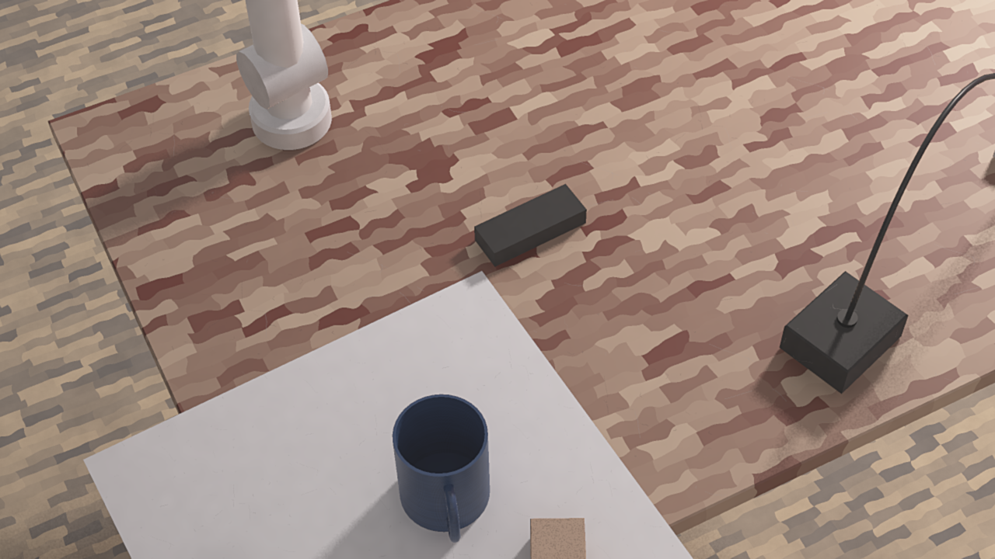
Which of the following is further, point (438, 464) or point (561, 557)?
point (438, 464)

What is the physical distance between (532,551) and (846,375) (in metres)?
0.380

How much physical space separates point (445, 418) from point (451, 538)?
4.80 inches

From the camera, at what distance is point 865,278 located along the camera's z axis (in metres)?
1.524

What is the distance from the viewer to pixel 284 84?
5.706 feet

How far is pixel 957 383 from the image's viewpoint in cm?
161.0

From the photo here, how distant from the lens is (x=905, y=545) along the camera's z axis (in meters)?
2.333

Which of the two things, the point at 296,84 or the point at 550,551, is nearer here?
the point at 550,551

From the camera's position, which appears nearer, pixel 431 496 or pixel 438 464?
pixel 431 496

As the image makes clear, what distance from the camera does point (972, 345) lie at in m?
1.638

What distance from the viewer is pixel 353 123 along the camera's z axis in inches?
72.53

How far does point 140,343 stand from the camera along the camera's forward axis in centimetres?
257.5

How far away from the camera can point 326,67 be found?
1761 mm

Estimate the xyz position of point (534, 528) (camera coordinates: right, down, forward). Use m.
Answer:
(0.035, 0.238, 1.469)

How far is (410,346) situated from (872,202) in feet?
1.825

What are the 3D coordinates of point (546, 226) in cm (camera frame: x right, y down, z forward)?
(5.4, -5.9, 171.2)

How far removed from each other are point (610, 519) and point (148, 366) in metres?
1.242

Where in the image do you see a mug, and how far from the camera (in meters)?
(442,449), 1.557 meters
